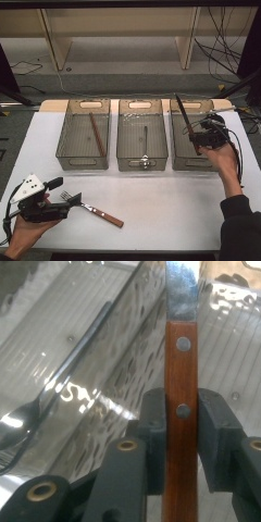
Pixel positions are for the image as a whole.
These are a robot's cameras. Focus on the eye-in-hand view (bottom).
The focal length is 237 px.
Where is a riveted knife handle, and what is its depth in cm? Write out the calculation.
Pixel: (180, 370)
Opposite edges: (164, 391), (197, 391)
Size in pixels = 197 − 164 = 33 px
Actual size ≈ 1.2 cm
Depth = focal length × actual size ÷ size in pixels = 237 × 1.2 ÷ 33 = 8.6 cm
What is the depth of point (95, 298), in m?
0.28
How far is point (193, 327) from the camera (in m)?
0.09
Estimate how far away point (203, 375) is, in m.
0.22
